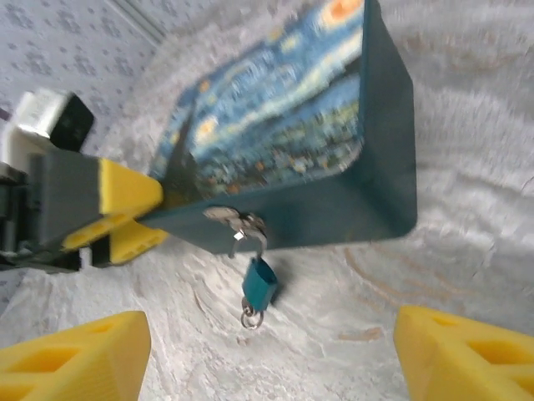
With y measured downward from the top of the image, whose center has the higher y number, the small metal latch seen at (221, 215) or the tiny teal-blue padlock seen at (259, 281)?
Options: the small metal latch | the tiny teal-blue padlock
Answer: the tiny teal-blue padlock
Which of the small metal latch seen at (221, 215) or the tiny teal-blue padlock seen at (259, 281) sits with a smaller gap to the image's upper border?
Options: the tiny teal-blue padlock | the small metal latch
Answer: the small metal latch
